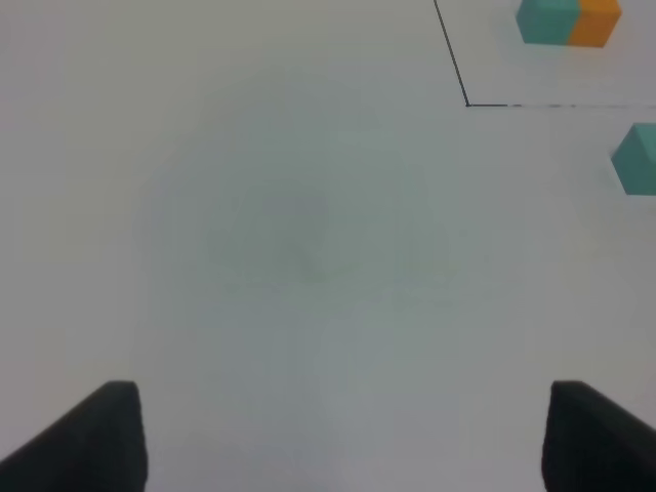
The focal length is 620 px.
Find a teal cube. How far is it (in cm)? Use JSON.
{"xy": [638, 158], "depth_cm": 44.1}
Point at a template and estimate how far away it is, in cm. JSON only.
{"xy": [569, 21], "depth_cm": 53.0}
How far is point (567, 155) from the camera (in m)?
0.475
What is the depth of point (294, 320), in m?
0.381
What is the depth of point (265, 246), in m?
0.411
